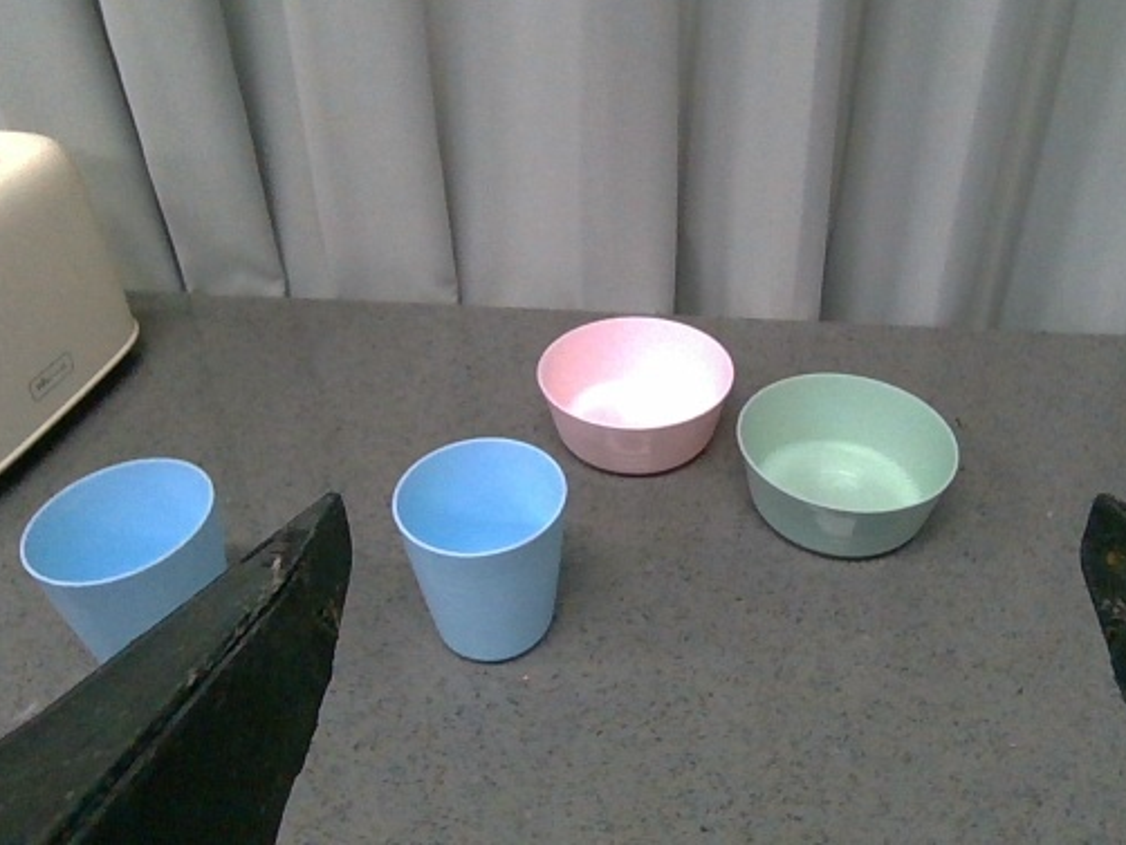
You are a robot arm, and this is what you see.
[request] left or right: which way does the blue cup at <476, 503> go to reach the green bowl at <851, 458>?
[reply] right
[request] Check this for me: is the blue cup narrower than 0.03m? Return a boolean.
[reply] false
